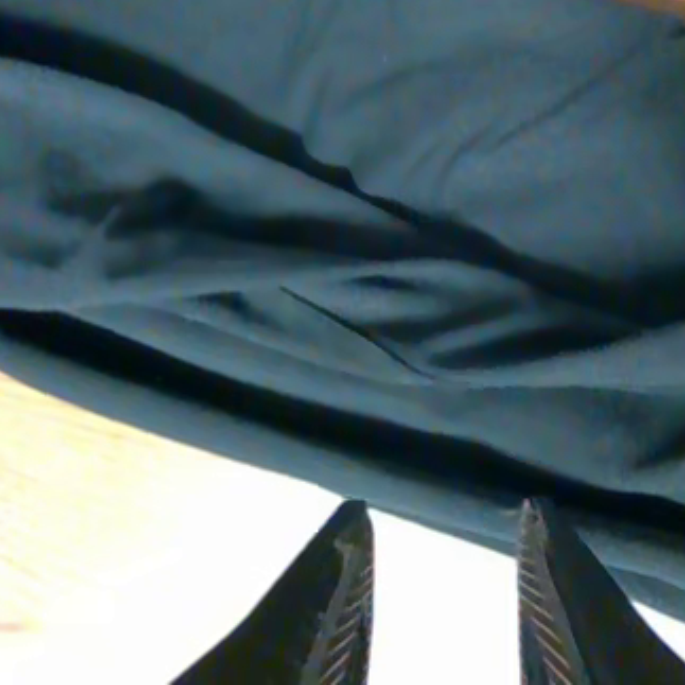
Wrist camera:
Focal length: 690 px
the black fabric at (476,242) horizontal offset from tool tip - 0.7 cm to the right
vertical fingertip jog to the black fabric at (476,242) in wrist frame - 0.9 cm up
the black fabric at (476,242) depth along approach from fingertips - 10.2 cm
